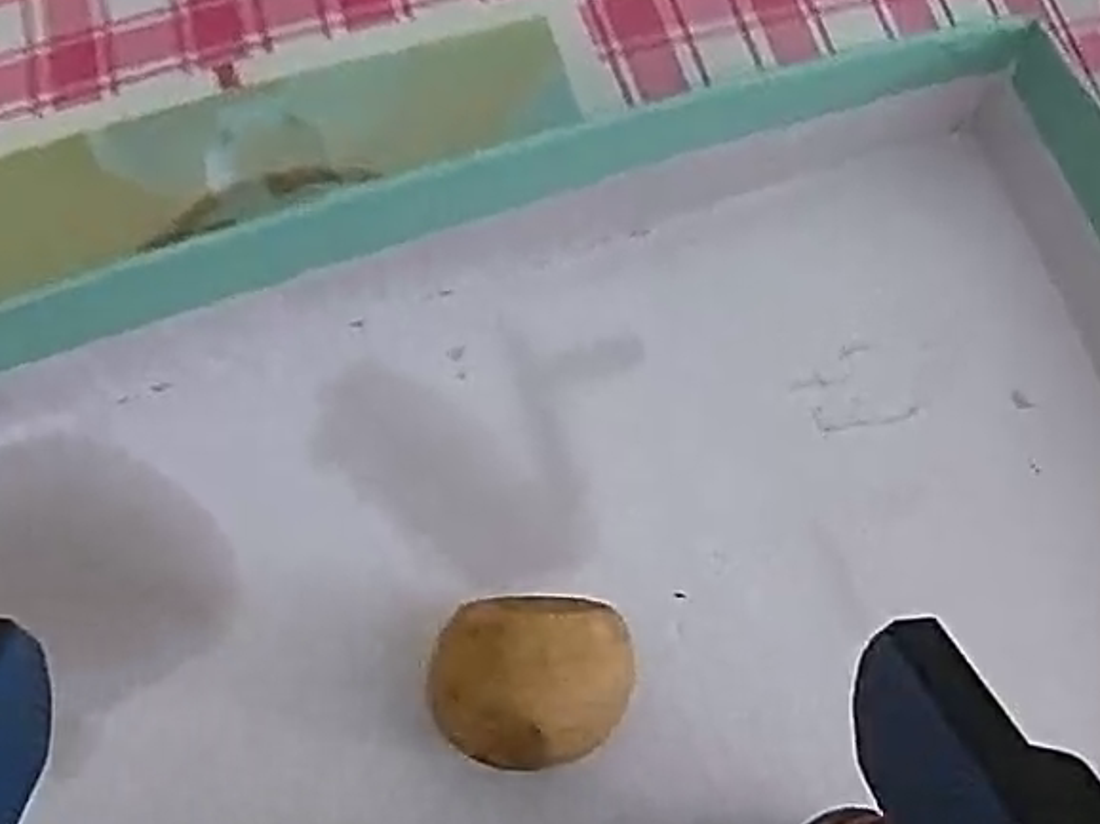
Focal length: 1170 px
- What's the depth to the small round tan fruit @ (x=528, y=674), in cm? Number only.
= 14
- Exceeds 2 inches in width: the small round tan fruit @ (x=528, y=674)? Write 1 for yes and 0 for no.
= 0
